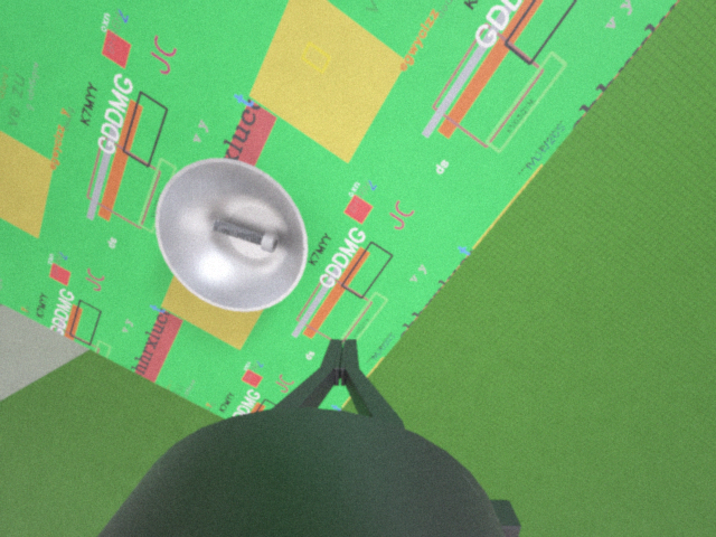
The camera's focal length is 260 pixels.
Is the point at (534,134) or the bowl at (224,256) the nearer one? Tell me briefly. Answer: The point at (534,134) is the nearer one.
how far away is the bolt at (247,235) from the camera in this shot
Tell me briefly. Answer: 0.245 m, roughly.
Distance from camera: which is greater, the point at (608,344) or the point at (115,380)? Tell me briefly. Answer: The farther one is the point at (115,380).
